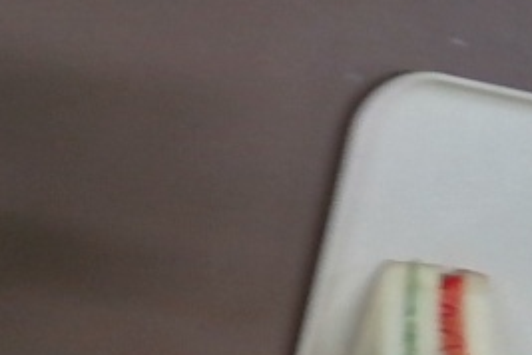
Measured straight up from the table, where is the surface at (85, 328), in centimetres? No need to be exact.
The surface at (85, 328) is 0 centimeters above the table.
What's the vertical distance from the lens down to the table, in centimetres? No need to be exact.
The camera is 36 centimeters above the table.
